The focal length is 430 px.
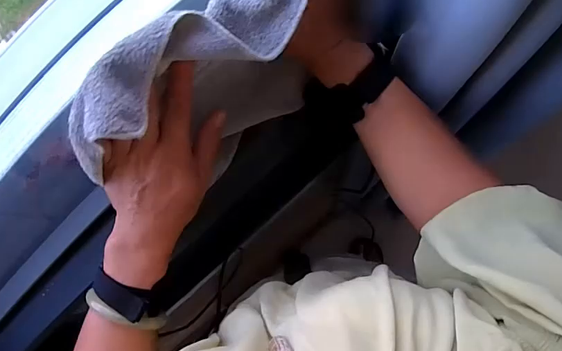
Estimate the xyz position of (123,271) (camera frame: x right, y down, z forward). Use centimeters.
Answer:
(-13.0, 7.9, 32.9)

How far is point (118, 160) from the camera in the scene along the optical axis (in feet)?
1.008

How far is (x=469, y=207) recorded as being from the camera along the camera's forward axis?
0.957 ft

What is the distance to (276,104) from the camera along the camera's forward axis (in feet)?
1.345

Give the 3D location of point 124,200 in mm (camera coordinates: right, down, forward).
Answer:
(-124, 20, 322)

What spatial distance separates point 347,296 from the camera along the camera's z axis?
0.236 m

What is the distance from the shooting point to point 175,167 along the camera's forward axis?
0.315 meters

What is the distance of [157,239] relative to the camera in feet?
1.079

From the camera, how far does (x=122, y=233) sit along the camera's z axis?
32.7cm

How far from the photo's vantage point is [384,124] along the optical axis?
1.173 ft

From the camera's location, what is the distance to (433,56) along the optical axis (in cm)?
33.7
